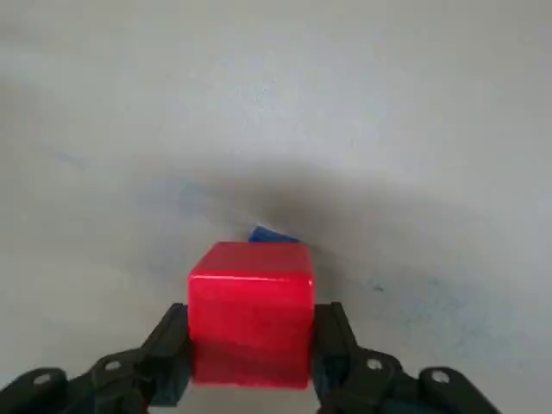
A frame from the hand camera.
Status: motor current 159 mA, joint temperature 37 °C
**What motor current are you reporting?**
159 mA

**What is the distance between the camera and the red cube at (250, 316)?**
About 4.6 in.

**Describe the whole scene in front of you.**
A glossy red block is between my two black gripper fingers near the bottom of the view. Part of a blue object peeks out from behind it. The rest of the view is a plain, pale surface with a soft shadow and a few faint bluish smudges.

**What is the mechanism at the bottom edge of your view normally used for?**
It's used for grasping and holding objects.

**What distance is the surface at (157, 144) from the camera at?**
About 8.8 in.

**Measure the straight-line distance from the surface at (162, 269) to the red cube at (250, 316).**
About 5.5 in.

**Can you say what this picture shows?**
A red block sits between the black fingers of a gripper, with a bit of a blue object showing behind it over a pale surface.

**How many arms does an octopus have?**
An octopus has eight arms.

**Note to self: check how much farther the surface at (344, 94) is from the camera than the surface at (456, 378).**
About 4.8 in.

